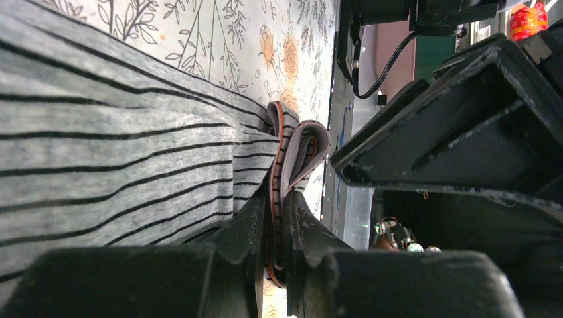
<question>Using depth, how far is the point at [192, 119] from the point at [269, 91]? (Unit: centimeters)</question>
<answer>Best guess: 9.7 centimeters.</answer>
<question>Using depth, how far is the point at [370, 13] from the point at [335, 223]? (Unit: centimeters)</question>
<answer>Best guess: 26.1 centimeters.</answer>
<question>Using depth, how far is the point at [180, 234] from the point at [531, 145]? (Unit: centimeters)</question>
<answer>Best guess: 15.3 centimeters.</answer>
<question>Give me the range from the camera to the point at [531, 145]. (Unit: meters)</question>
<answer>It's about 0.129 meters away.</answer>
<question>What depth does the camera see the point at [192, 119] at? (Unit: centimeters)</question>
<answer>Approximately 8.0 centimeters.</answer>
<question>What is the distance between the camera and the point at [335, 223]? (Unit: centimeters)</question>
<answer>The point at [335, 223] sits about 35.4 centimeters away.</answer>
